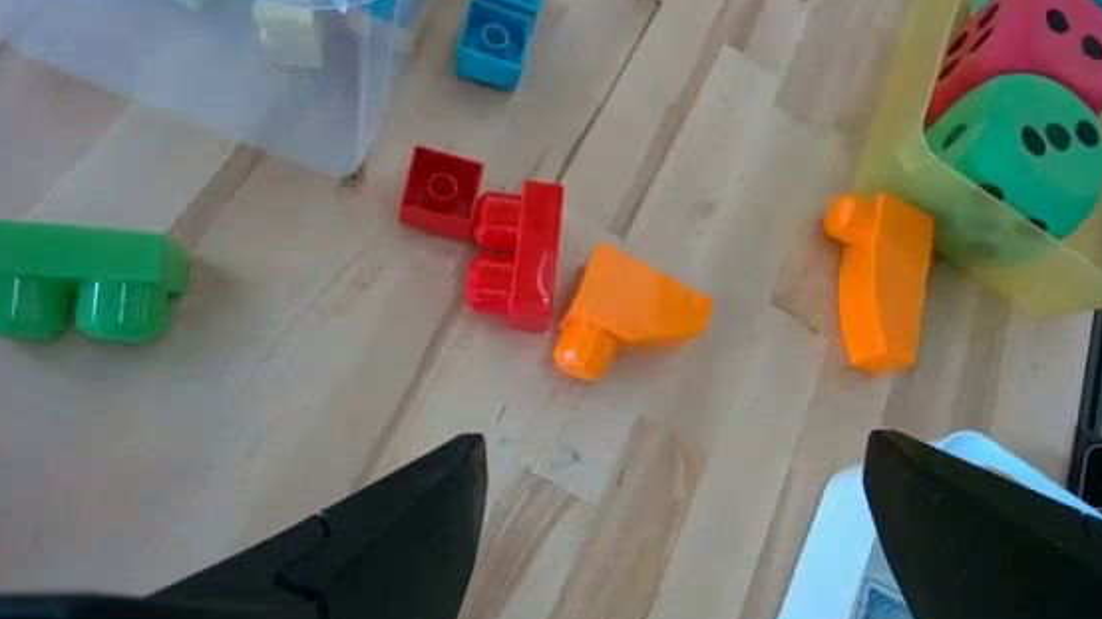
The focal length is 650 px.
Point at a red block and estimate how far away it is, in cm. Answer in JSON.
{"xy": [518, 219], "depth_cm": 29.7}
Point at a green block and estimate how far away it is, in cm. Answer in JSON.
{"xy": [102, 275], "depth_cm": 23.2}
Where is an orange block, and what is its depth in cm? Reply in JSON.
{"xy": [884, 229], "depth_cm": 35.9}
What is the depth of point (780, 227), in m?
0.37
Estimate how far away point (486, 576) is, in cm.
27.8
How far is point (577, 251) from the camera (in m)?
0.33
